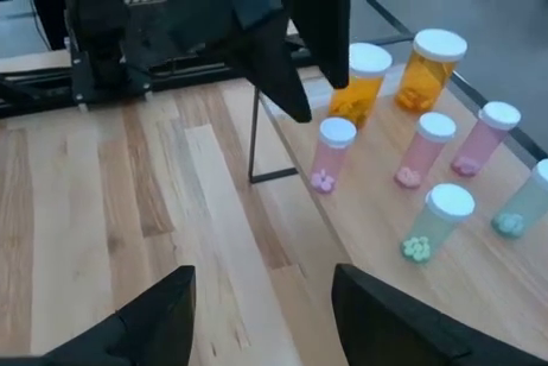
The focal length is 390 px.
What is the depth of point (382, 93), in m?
0.407
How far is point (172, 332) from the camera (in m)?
0.078
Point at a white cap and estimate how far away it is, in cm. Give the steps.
Position in the image: (439, 43)
Opposite edges: (414, 40), (465, 50)
Apparent size = sqrt((465 - 414)^2 + (50 - 40)^2) = 52 px
Real size ≈ 4.5 cm
Distance = focal length * real size / apparent size = 390 * 4.5 / 52 = 33.8 cm
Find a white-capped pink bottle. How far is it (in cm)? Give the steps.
Position in the image: (435, 128)
Opposite edges: (410, 188), (442, 114)
Apparent size = sqrt((442 - 410)^2 + (188 - 114)^2) = 81 px
Real size ≈ 6.4 cm
Distance = focal length * real size / apparent size = 390 * 6.4 / 81 = 30.8 cm
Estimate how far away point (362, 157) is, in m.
0.350
